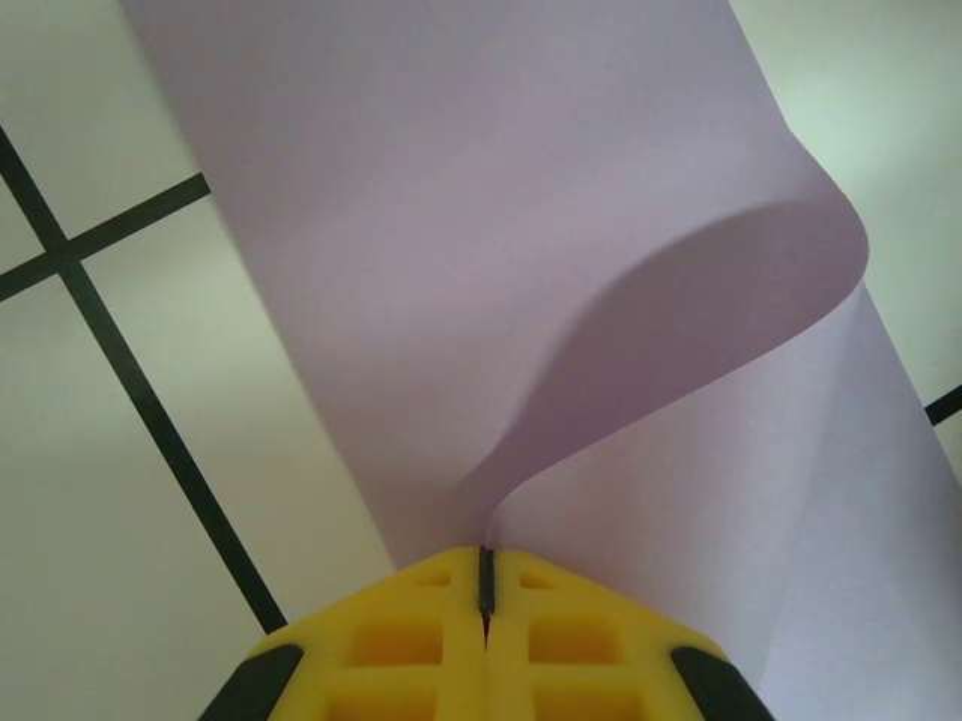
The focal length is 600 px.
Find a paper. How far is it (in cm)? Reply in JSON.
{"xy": [556, 263], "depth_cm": 10.5}
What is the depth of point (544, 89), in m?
0.106
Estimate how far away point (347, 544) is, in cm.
10.0
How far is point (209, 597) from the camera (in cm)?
9.8
